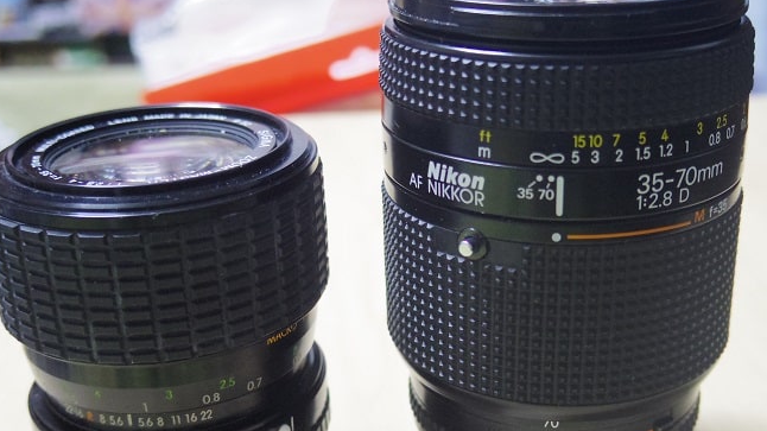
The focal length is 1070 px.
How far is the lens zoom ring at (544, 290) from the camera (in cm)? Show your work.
Edge pixels: (387, 299), (731, 301)
Actual size ~ 7.3 cm
Size in pixels = sqrt((731 - 387)**2 + (301 - 299)**2) = 344 px
Distance from the camera = focal length * actual size / size in pixels = 1070 * 7.3 / 344 = 22.7 cm
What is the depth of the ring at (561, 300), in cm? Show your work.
Edge pixels: (386, 293), (733, 298)
Actual size ~ 7.3 cm
Size in pixels = sqrt((733 - 386)**2 + (298 - 293)**2) = 347 px
Distance from the camera = focal length * actual size / size in pixels = 1070 * 7.3 / 347 = 22.5 cm
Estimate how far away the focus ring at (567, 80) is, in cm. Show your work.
Edge pixels: (379, 78), (753, 73)
Actual size ~ 7.4 cm
Size in pixels = sqrt((753 - 379)**2 + (78 - 73)**2) = 374 px
Distance from the camera = focal length * actual size / size in pixels = 1070 * 7.4 / 374 = 21.2 cm
